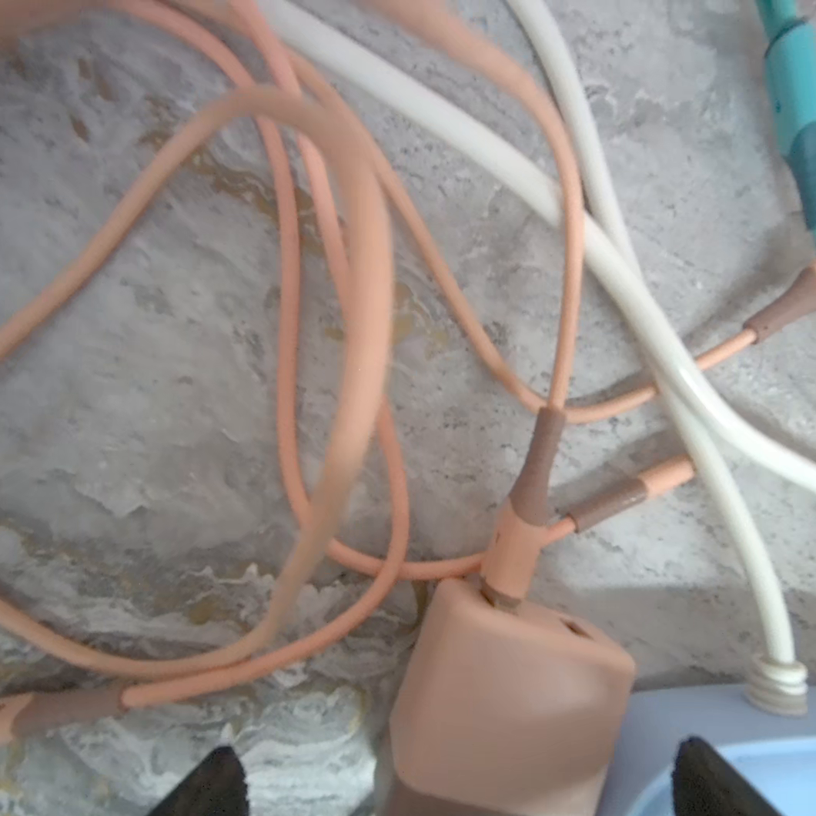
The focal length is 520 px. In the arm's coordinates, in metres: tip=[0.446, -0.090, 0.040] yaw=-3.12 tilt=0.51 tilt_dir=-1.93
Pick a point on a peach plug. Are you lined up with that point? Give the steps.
Peach plug: at (502, 744)
Going straight down, the gripper lands at: (453, 765)
Offset right in the image: about 0.010 m
Offset up in the image: about 0.004 m
Image right, in the arm's axes = (cos(yaw), sin(yaw)) = (cos(-3.12), sin(-3.12)) = (-1.000, -0.022)
Image up, in the arm's axes = (-sin(yaw), cos(yaw)) = (0.022, -1.000)
Move = offset right * image right + offset up * image up = 0.010 * (-1.000, -0.022) + 0.004 * (0.022, -1.000) = (-0.010, -0.004) m
New position = tip + move = (0.446, -0.090) + (-0.010, -0.004) = (0.436, -0.094) m
Distance to move = sqrt((-0.010)^2 + (-0.004)^2) = 0.011 m
Lined up (within 0.02 m)? 0.011 < 0.02, so yes
